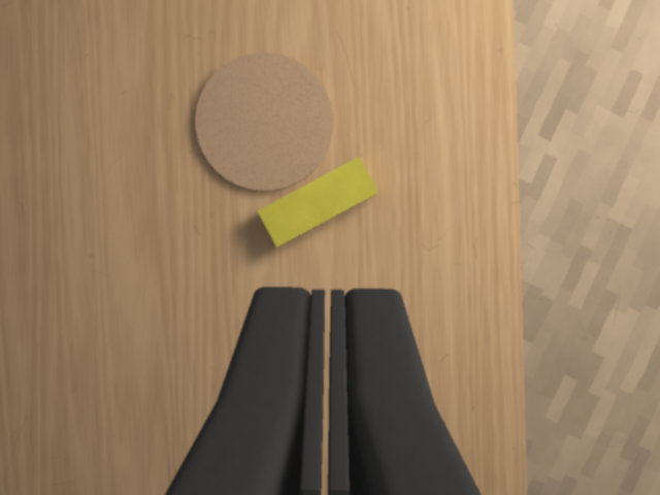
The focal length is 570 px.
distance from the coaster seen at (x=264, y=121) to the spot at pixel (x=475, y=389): 24.0 cm
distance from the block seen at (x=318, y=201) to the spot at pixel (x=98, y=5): 20.5 cm
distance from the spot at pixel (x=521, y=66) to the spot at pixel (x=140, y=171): 27.8 cm
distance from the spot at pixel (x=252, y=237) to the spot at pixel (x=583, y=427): 27.2 cm
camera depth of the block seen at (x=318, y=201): 38.3 cm
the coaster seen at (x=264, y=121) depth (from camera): 39.3 cm
